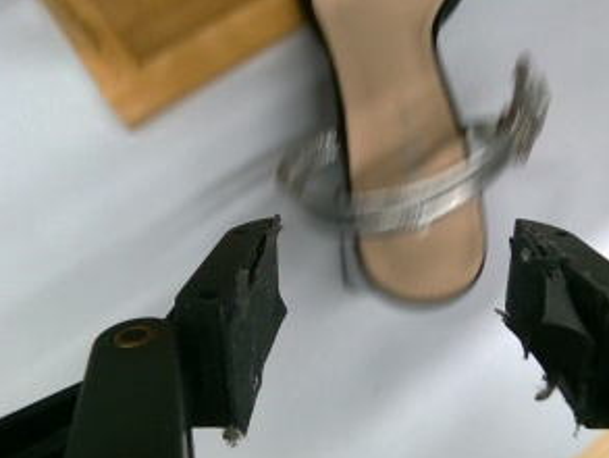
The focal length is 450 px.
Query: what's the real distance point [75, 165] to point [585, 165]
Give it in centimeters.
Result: about 25 cm
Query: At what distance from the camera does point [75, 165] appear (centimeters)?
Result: about 22 cm
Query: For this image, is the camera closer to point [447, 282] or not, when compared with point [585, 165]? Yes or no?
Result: yes
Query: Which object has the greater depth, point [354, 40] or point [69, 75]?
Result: point [69, 75]
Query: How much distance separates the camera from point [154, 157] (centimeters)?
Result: about 22 cm
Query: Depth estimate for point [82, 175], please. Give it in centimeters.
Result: about 22 cm
